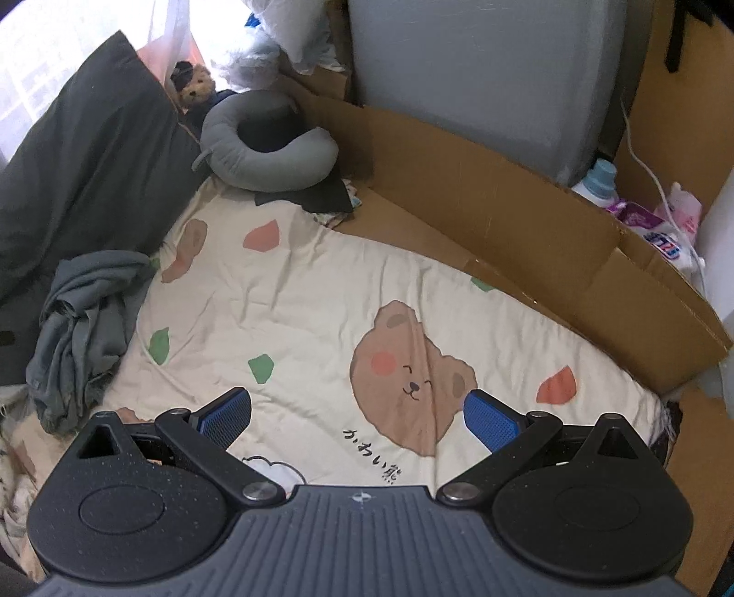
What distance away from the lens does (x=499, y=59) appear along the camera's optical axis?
34.0 cm

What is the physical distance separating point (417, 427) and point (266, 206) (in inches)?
18.19

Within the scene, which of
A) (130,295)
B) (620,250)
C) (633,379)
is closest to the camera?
(620,250)

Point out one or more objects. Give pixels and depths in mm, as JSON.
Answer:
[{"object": "bear-print sheet", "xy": [321, 294], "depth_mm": 549}]

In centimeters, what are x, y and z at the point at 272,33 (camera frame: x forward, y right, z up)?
(44.9, -17.3, 52.4)

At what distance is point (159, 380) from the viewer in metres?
0.47

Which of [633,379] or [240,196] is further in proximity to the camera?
[240,196]

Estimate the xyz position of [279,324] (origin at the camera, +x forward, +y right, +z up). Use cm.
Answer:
(52.6, -13.6, -1.7)

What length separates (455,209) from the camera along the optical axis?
0.57 metres

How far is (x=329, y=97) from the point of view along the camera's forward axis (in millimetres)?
567

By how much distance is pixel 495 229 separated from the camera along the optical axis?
1.718 feet

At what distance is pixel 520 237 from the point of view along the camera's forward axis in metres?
0.49

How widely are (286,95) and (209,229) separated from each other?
1.142 feet

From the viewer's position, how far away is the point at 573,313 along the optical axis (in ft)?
1.55

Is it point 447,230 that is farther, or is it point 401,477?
point 447,230

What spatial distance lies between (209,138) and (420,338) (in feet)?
1.79

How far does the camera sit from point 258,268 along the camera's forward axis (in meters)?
0.56

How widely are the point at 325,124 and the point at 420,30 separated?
1.018ft
